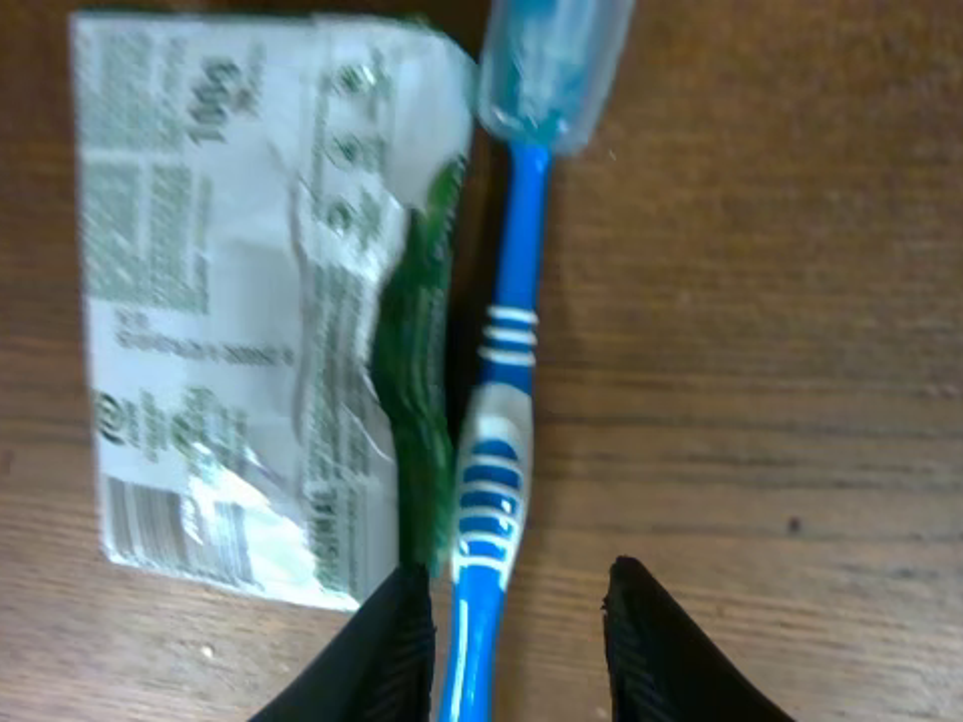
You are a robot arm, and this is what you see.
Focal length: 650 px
For alignment with the green-white packet seen at x=275, y=127, is a left correction of the hand required? Answer yes or no. Yes
To get the tool pointing straight at the blue-and-white toothbrush seen at x=552, y=47, which way do I go and by how much? Round it. Answer in a sentence. For the TCP to aim directly at the blue-and-white toothbrush seen at x=552, y=47, the required in-plane correction is 0 in to the right and 3 in up.
I need the approach-axis distance from the fingertips to the blue-and-white toothbrush seen at x=552, y=47. Round it. Answer in a sentence. Along where the gripper points, the separation between its tips and the blue-and-white toothbrush seen at x=552, y=47 is 1 in.
